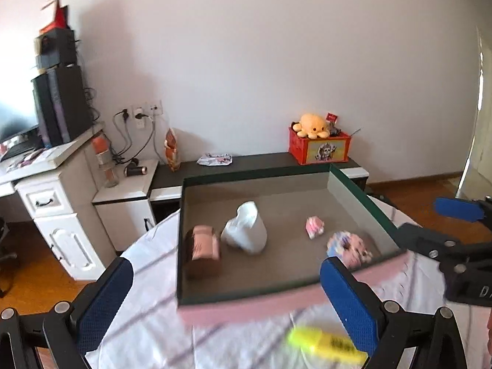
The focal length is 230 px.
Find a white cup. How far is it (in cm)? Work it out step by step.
Position in the image: (245, 231)
Edges: (239, 248), (257, 209)
Size in pixels = √((257 − 239)² + (248 − 209)²) = 43 px
Physical size ≈ 5.5 cm
Distance = focal length × physical size ÷ size in pixels = 230 × 5.5 ÷ 43 = 29.4 cm
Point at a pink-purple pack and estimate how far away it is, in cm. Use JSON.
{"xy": [350, 247], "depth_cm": 26.1}
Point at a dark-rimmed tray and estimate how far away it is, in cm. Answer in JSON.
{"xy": [256, 175], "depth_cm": 39.3}
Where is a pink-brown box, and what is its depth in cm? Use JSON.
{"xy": [202, 251], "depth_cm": 25.3}
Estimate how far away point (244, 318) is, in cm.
21.2
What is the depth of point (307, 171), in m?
0.401
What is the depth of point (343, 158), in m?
1.212
